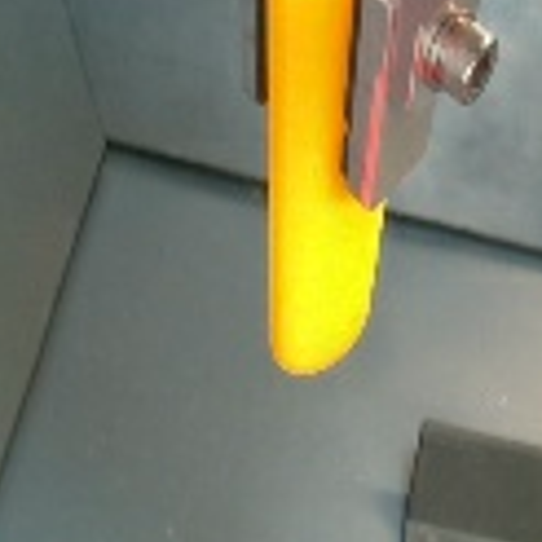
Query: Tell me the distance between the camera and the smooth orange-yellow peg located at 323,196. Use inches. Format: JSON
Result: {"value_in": 5.9}
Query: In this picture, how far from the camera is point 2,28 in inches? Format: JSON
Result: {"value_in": 15.2}
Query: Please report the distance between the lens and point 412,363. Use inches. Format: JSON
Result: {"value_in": 15.8}
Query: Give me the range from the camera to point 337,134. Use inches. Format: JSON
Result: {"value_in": 5.5}
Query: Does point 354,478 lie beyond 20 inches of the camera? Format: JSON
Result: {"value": false}
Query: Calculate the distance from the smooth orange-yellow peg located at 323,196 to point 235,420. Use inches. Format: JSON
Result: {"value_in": 9.4}
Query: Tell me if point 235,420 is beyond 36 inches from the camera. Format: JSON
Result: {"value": false}
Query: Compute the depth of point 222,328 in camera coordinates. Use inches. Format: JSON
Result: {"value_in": 15.8}
